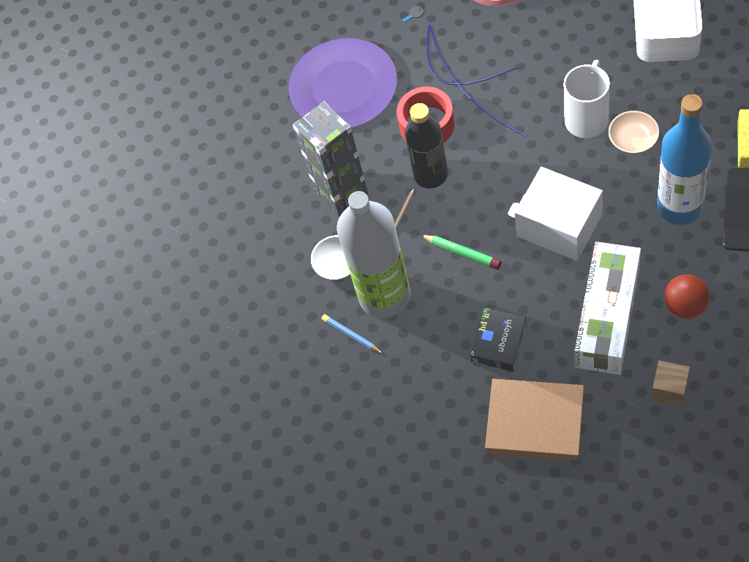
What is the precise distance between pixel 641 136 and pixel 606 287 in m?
0.33

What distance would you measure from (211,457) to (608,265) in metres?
0.70

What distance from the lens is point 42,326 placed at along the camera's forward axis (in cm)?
242.7

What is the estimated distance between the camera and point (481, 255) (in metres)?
2.36

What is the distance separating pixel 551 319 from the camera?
7.571 feet

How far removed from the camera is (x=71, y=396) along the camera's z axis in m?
2.36

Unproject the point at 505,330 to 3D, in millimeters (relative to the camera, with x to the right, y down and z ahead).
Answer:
(210, 79, 2279)

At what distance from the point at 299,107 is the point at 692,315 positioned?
0.80 m

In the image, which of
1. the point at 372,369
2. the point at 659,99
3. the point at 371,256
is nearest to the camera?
the point at 371,256

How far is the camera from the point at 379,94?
2.54 meters

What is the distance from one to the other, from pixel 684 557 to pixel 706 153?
61.4 cm

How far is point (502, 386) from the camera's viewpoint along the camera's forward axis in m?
2.24

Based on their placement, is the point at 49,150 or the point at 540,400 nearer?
the point at 540,400

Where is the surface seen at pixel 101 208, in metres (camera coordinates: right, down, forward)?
(-0.484, -0.129, 2.522)

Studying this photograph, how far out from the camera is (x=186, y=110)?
2.59m

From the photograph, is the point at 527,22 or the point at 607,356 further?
the point at 527,22

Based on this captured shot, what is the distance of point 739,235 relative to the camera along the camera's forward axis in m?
2.32
